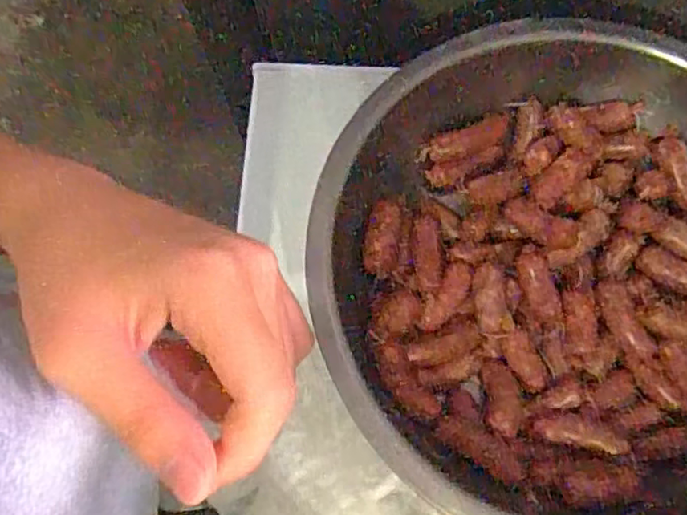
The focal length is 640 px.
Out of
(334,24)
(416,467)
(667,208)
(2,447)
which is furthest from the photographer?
(667,208)

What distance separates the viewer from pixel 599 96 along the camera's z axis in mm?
613

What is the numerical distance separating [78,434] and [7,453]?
54mm

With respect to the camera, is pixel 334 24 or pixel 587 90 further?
pixel 587 90

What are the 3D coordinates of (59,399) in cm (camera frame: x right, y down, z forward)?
(-13.6, 6.9, 31.6)

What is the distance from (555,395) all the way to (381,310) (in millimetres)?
177

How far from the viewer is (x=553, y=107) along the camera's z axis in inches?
24.50

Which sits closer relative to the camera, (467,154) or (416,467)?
(416,467)

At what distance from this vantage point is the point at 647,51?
0.586m

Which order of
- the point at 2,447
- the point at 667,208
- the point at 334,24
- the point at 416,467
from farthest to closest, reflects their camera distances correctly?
the point at 667,208 → the point at 334,24 → the point at 416,467 → the point at 2,447

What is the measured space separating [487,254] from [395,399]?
166mm

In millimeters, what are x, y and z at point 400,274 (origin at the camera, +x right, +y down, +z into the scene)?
(55, 16, 595)

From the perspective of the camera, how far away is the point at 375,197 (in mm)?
602

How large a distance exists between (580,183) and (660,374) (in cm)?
19.3

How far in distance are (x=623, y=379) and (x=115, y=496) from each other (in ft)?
1.422

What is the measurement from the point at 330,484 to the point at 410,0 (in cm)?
43.4

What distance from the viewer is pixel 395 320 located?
23.05 inches

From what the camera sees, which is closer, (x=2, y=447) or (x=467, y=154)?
(x=2, y=447)

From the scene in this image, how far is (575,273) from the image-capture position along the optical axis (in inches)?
23.39

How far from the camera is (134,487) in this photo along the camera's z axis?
42.0 cm

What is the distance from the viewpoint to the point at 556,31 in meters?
0.581

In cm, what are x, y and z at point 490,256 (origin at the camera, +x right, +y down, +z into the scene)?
(14.3, -0.1, 60.7)

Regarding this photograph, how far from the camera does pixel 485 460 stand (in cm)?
54.3
